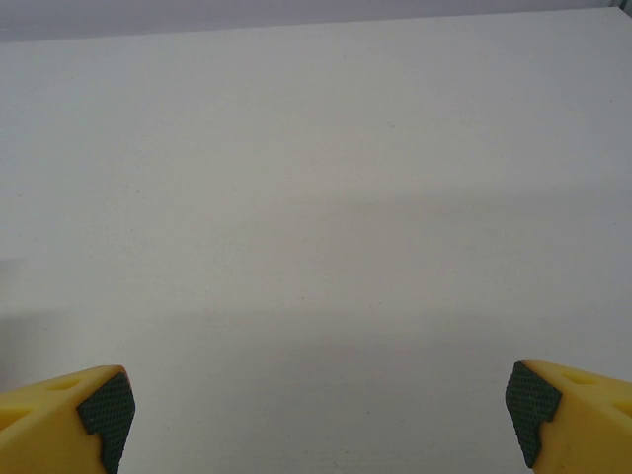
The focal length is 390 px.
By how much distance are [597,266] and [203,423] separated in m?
0.18

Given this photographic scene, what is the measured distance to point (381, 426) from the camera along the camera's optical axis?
139 millimetres

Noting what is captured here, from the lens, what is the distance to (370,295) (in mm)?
175

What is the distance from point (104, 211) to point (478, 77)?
27.5 centimetres

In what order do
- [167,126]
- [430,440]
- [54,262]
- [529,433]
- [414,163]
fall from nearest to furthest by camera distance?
1. [529,433]
2. [430,440]
3. [54,262]
4. [414,163]
5. [167,126]

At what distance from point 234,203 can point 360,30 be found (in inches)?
9.35

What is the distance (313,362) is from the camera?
0.16 meters

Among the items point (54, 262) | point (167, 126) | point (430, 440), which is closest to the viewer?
point (430, 440)

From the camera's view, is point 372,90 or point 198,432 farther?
point 372,90

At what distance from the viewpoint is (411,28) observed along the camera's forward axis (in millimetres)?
352

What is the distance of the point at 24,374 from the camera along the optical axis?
0.525ft

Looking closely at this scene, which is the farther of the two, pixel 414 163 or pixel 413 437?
pixel 414 163

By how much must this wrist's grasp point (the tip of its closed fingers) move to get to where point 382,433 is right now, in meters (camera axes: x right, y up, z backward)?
(0.022, -0.035, -0.044)

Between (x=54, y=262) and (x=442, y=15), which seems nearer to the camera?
(x=54, y=262)

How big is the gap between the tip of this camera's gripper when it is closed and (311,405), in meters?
0.06

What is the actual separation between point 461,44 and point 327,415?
31.6cm

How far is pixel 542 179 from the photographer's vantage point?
0.710 ft

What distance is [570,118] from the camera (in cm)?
25.1

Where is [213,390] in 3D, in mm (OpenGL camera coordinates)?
(-41, -61, -151)

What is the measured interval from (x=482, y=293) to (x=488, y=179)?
0.258ft

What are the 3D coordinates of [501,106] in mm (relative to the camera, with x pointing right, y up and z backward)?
(126, 90, -265)

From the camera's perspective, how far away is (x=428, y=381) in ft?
0.49

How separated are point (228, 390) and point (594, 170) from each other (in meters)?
0.23

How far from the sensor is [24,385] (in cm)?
15.7

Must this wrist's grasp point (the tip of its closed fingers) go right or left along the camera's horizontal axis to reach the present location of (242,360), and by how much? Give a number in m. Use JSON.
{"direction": "left", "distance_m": 0.032}

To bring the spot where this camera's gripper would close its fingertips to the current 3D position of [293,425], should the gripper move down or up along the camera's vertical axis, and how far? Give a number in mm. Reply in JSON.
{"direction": "down", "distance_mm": 34}

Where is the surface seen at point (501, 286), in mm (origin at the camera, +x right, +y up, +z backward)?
(83, -23, -173)
